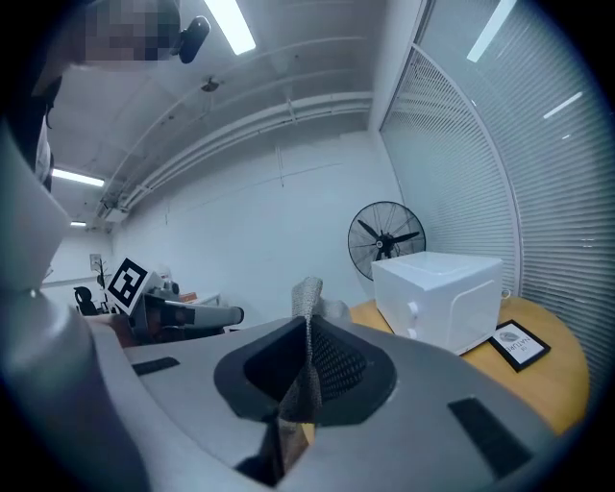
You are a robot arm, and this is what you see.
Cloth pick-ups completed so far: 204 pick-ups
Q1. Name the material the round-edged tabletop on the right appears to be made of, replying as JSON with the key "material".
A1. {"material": "wood"}

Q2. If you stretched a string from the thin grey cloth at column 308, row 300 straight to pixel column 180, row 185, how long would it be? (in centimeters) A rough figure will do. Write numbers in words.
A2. Three hundred forty-two centimetres

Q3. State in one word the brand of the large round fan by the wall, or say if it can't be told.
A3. Unknown

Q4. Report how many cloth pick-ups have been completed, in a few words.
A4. 204 pick-ups

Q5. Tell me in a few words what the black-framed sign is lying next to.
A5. The white box-shaped appliance

